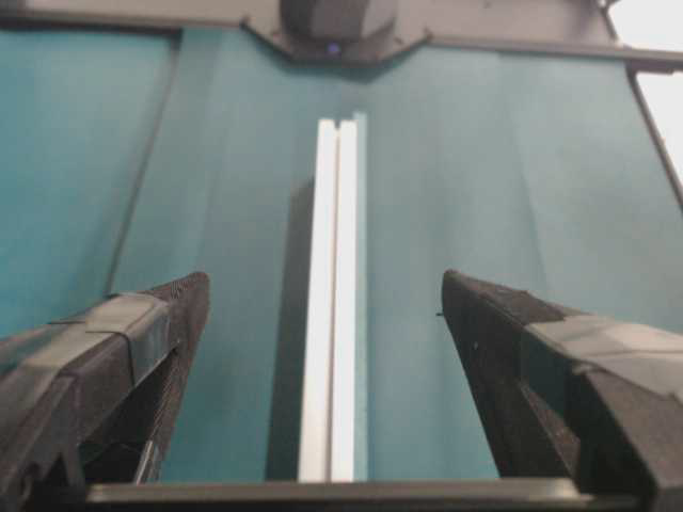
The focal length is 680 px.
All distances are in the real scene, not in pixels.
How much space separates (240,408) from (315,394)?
0.187 ft

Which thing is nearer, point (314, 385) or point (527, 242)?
point (314, 385)

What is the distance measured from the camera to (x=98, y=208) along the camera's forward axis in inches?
20.79

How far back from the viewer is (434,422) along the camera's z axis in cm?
44.6

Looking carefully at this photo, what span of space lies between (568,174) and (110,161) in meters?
0.388

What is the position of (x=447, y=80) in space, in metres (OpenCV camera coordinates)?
(0.112, -0.163, 0.644)

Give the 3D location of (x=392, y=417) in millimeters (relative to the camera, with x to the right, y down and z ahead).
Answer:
(41, 109, 446)

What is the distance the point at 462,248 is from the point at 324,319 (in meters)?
0.137

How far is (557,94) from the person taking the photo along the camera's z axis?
0.652 meters

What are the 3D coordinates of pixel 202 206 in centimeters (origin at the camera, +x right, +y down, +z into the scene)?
(-9.9, -3.5, 52.7)

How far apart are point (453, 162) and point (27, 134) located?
36.2cm

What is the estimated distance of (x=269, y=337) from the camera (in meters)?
0.471

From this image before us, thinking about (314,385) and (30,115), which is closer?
(314,385)

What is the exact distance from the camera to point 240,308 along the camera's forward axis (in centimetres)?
48.0

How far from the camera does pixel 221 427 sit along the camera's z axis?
17.19 inches

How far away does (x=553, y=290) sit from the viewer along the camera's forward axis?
1.669ft

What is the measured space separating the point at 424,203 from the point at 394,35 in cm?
19.8

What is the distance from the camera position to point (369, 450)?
1.413 feet

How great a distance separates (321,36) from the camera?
2.077 ft

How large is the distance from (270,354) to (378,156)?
0.675ft

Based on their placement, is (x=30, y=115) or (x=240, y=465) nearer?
(x=240, y=465)
